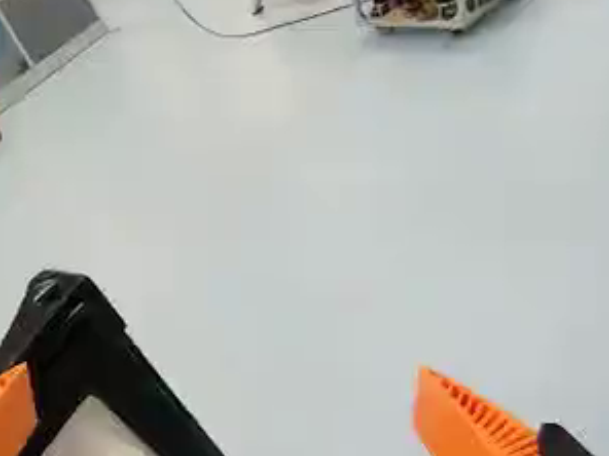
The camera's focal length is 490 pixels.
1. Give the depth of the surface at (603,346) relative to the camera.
98.3 centimeters
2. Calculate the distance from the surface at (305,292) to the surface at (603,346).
63.1 centimeters
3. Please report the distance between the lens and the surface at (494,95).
173.8 centimeters
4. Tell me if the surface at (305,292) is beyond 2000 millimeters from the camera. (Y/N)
N
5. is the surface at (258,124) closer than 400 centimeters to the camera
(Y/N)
Y
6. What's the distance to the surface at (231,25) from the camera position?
323.8 centimeters
